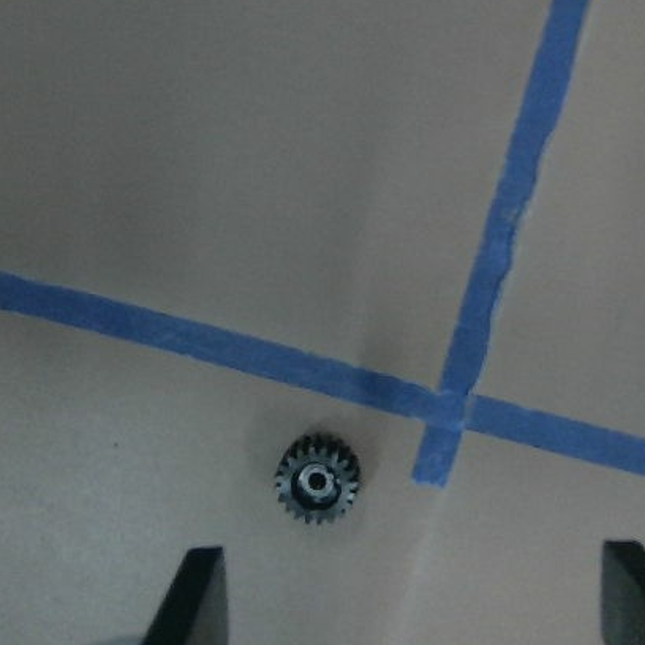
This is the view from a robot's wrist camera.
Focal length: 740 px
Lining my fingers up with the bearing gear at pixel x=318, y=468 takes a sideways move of 2 centimeters left.
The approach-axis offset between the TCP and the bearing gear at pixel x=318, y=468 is 3 centimeters.
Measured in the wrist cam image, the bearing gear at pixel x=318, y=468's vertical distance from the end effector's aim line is 1 centimeter up.
